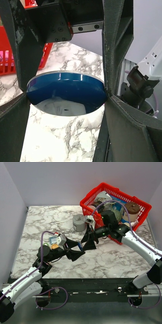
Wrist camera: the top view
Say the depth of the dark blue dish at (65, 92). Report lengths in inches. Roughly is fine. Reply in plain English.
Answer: Estimated at 4in.
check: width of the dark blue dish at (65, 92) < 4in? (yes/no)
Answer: yes
